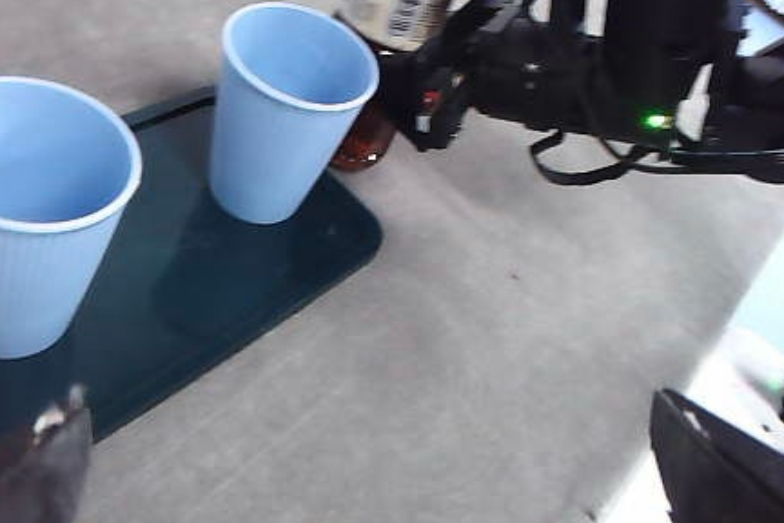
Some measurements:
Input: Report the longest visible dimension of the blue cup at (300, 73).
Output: It measures roughly 122mm.
